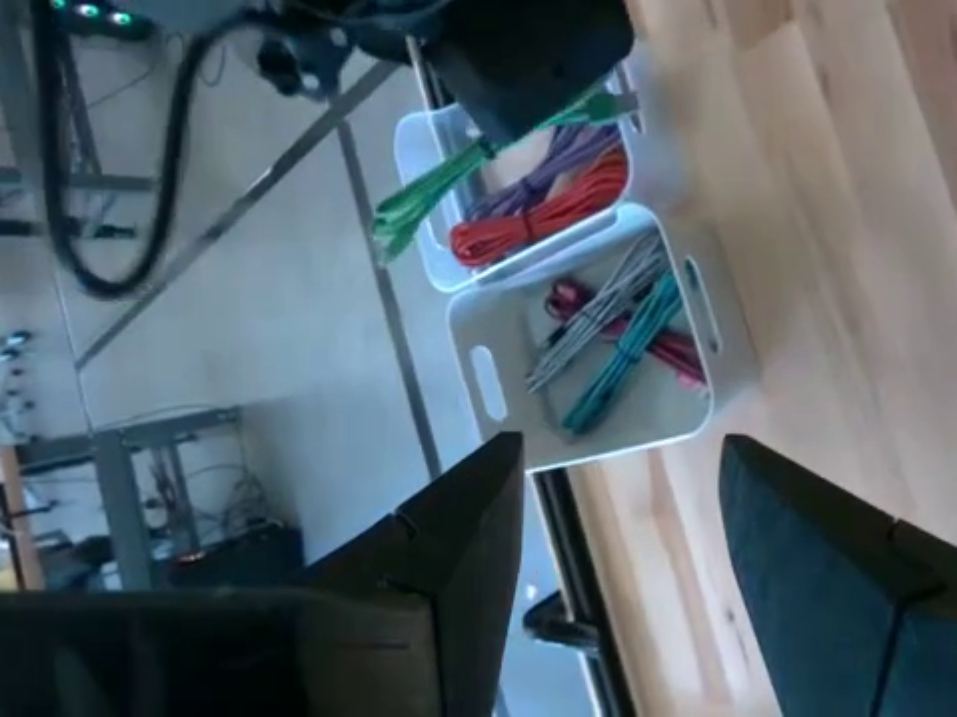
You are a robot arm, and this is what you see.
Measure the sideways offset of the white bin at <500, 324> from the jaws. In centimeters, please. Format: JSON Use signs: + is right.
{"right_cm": -6.6}
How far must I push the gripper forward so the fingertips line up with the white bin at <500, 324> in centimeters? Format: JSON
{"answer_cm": 39.5}
